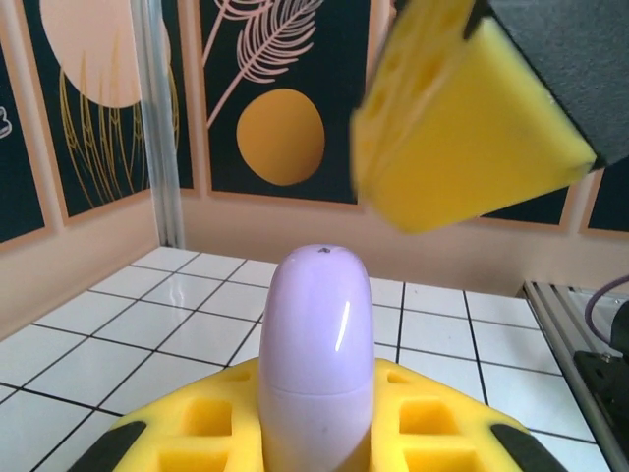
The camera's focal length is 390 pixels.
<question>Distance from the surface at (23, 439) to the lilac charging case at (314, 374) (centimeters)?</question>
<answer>44.7 centimeters</answer>
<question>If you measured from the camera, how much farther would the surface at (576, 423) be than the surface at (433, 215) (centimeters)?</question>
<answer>32.5 centimeters</answer>
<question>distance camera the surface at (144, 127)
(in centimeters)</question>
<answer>76.7 centimeters</answer>
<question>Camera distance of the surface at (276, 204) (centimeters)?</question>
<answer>78.7 centimeters</answer>
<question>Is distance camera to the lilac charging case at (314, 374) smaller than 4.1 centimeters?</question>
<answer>no</answer>
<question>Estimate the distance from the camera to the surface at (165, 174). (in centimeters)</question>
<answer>80.6 centimeters</answer>
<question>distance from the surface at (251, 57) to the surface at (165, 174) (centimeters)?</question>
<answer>29.5 centimeters</answer>
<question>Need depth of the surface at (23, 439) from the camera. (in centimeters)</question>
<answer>36.8 centimeters</answer>
